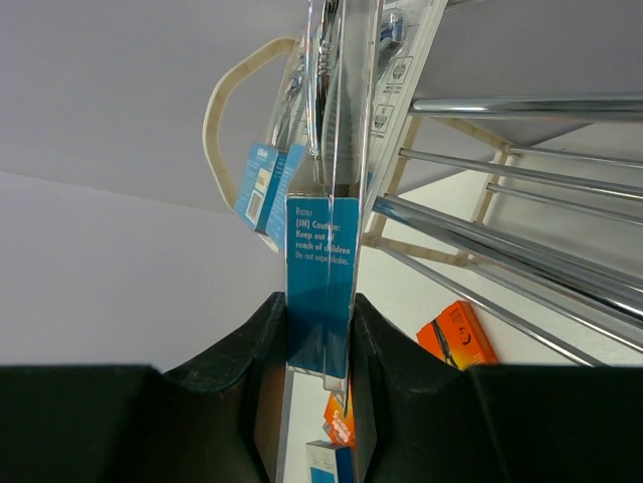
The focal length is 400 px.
Seen from the camera, of pixel (x=545, y=206) and pixel (x=188, y=466) the further one is pixel (x=545, y=206).
The range from the camera to pixel (x=99, y=255) is 33.8 in.
Pixel (x=108, y=67) lies at roughly 18.9 in from the camera.
Of the pair pixel (x=491, y=116) and pixel (x=624, y=306), the one farther out is pixel (x=491, y=116).
The distance between the camera and pixel (x=310, y=426) comes out to 35.0 in.
